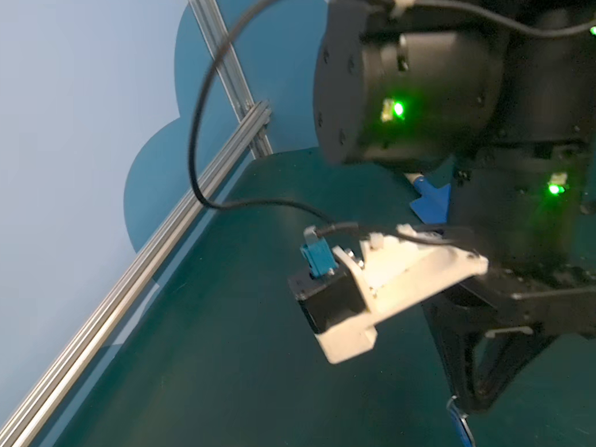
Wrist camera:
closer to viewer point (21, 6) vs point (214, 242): Point (21, 6).
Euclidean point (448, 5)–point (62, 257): 53.2 cm.
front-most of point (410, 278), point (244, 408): Point (410, 278).
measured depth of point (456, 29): 17.0 cm.
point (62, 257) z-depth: 50.5 cm.
